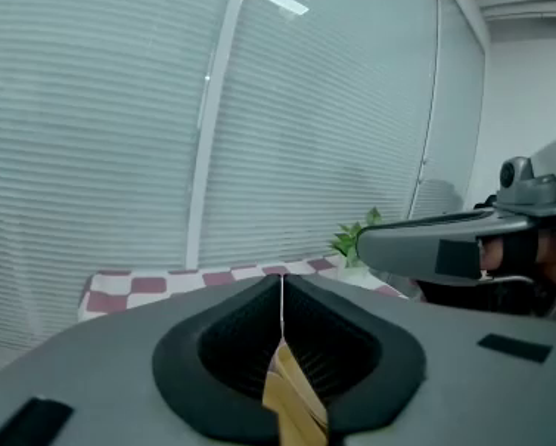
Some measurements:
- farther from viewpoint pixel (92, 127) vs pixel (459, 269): Pixel (92, 127)
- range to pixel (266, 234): 0.71 m
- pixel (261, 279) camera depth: 0.11 m
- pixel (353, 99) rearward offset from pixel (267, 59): 0.18 m
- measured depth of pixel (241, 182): 0.60 m
